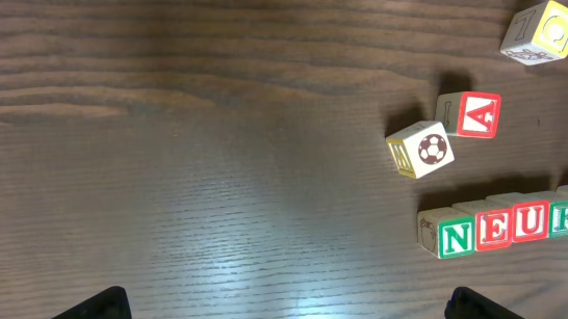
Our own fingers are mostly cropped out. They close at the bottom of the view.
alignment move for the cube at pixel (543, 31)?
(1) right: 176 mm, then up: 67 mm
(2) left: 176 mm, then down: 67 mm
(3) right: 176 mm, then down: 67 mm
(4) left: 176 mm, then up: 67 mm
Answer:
(1) right: 176 mm, then up: 67 mm
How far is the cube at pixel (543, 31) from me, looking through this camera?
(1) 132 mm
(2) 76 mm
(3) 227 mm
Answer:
(3) 227 mm
